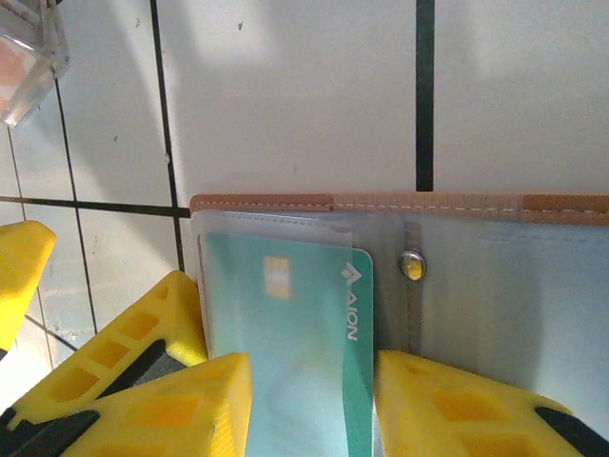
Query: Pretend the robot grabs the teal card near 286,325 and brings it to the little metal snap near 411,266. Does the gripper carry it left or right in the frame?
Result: right
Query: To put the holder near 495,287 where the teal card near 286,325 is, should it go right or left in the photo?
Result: left
